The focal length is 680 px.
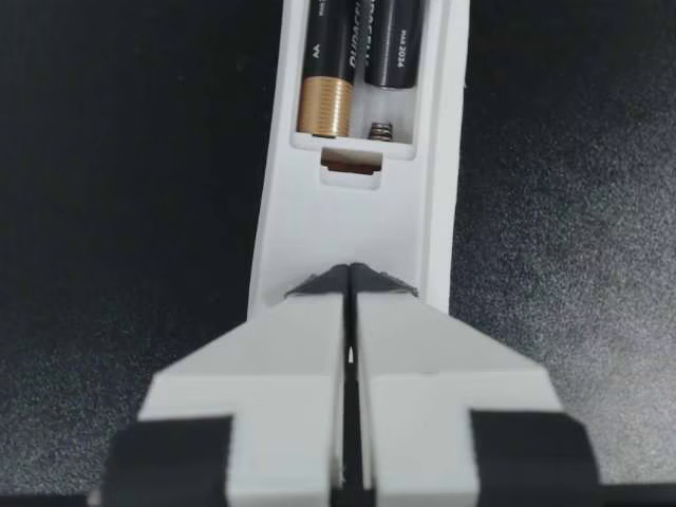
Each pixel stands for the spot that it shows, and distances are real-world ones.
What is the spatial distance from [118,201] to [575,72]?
0.139 metres

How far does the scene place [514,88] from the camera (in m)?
0.199

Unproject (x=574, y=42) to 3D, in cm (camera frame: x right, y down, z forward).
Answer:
(6.4, -6.2, 20.0)

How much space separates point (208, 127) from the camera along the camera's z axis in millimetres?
196

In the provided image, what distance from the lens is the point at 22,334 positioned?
0.189 meters

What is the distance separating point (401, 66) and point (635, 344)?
0.102 m

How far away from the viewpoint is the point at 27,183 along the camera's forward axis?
7.64 inches

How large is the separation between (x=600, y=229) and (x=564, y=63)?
5.0 cm

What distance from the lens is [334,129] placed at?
0.573 ft

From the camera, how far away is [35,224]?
19.3 cm

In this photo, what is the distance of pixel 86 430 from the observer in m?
0.186

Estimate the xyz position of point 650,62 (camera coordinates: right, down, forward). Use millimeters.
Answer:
(87, -56, 200)

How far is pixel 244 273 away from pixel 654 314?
0.118 meters

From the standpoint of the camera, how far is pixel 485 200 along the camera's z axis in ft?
0.640

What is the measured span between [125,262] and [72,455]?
55 mm

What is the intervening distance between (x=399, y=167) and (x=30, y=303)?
111 millimetres

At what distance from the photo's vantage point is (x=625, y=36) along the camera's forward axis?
0.658 feet

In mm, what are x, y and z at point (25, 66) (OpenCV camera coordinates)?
(-98, -54, 198)
